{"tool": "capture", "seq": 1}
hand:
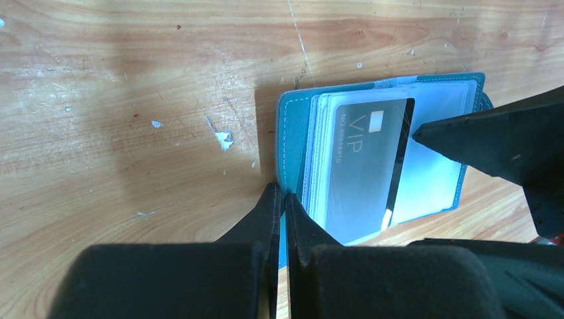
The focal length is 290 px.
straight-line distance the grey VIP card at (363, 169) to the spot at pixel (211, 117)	8.9 cm.
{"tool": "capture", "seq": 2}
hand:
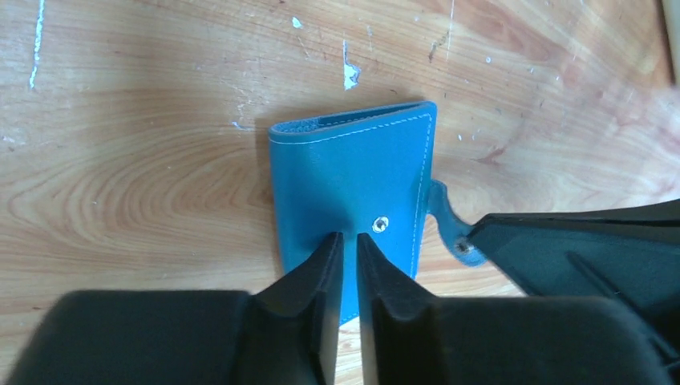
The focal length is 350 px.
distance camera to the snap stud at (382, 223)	16.2 cm.
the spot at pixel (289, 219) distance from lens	13.5 cm.
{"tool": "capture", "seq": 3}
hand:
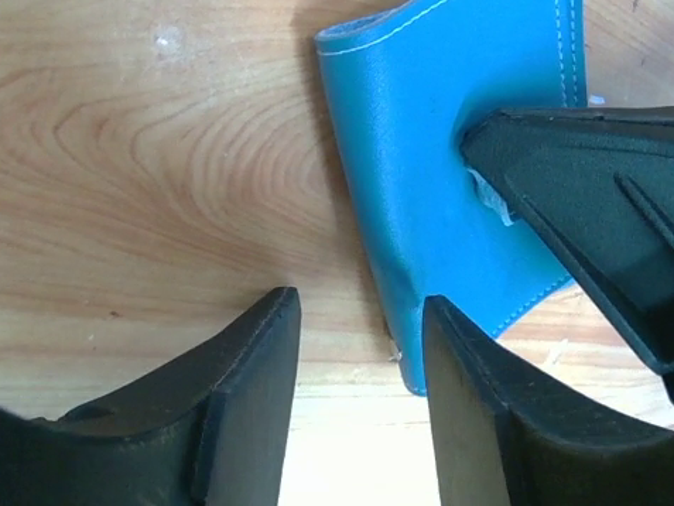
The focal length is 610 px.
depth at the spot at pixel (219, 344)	11.0 cm.
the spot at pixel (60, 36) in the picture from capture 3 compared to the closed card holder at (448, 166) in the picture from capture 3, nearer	The spot at pixel (60, 36) in the picture from capture 3.
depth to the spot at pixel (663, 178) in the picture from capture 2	41.0 cm.
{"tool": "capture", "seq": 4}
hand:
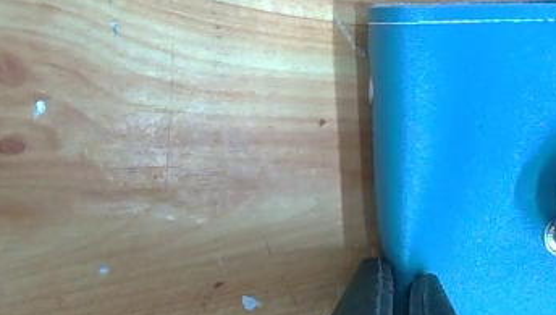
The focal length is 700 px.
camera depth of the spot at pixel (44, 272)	12.0 cm.
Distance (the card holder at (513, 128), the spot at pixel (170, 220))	6.8 cm.
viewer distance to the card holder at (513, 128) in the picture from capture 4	13.5 cm.
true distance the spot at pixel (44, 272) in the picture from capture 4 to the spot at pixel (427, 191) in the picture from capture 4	6.9 cm.
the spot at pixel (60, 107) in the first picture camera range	9.7 cm.
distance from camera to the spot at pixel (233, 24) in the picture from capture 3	11.9 cm.
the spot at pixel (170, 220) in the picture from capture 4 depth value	12.8 cm.
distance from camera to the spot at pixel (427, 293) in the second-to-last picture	16.2 cm.
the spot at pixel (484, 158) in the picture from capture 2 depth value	20.5 cm.
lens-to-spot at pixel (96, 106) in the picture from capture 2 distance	9.8 cm.
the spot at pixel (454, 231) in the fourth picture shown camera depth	13.6 cm.
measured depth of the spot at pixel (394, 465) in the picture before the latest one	20.9 cm.
